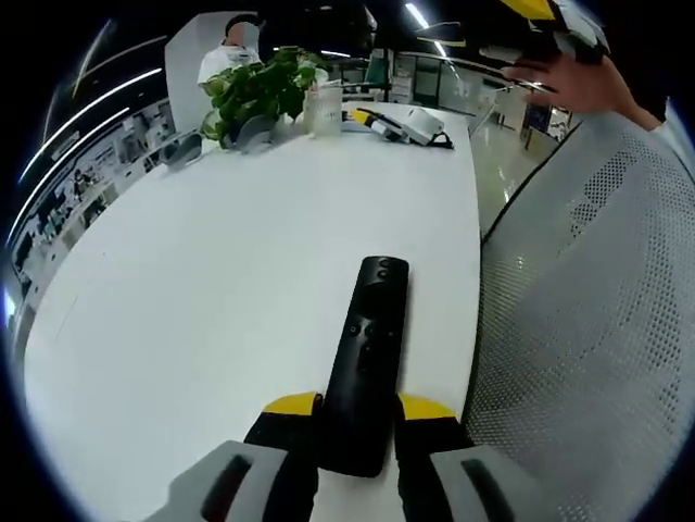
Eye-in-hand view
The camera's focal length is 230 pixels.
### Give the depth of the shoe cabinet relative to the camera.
I can't tell, because I don't see any shoe cabinet.

